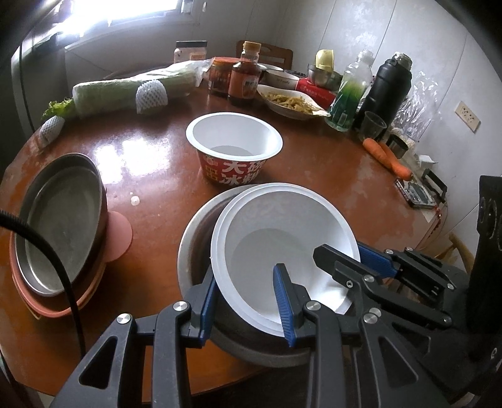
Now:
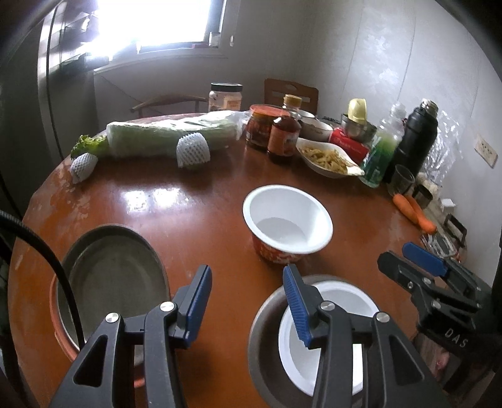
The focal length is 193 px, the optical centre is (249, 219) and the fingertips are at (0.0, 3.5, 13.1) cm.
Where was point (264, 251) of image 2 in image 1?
[209, 170]
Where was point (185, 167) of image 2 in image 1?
[144, 113]
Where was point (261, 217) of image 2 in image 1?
[211, 143]
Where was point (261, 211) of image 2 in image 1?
[209, 137]
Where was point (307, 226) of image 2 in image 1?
[259, 150]
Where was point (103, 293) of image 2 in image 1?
[55, 223]
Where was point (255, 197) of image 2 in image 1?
[200, 121]
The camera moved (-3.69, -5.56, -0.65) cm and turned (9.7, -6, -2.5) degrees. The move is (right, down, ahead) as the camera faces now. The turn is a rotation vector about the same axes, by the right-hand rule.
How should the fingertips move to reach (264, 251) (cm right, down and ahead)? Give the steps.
In image 1: (209, 170)
Lens distortion: small
Without the rotation = (209, 170) rotated by (-9.7, 6, 2.5) degrees = (232, 203)
Disparity in y = 203 − 251 = -48 px
Pixels from centre = 203 − 219 = -16 px
Depth = (focal length × move down − pixels from centre × move ahead) / disparity = (193 × (-5.56) − (-16) × (-0.65)) / (-48) = (-1073.08 − 10.4) / (-48) = -1083.48 / (-48) = 22.6 cm
Right of the camera = (x − centre x) × depth / focal length = (264 − 249) × 22.6 / 193 = 1.8 cm
Down from the camera = (y − centre y) × depth / focal length = (251 − 219) × 22.6 / 193 = 3.7 cm
Offset = (right, down, depth) − fingertips = (1.8, 3.7, 22.6) − (0.0, 3.5, 13.1) = (1.8, 0.2, 9.5) cm
Between the fingers? no
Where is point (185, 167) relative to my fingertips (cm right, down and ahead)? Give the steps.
In image 1: (144, 113)
Lens distortion: too large to triangulate
Depth ≈ 33.3 cm
Right of the camera ≈ -11.7 cm
Down from the camera ≈ -9.6 cm
Offset = (right, down, depth) − fingertips = (-11.7, -9.6, 33.3) − (0.0, 3.5, 13.1) = (-11.7, -13.1, 20.2) cm
Between the fingers? no
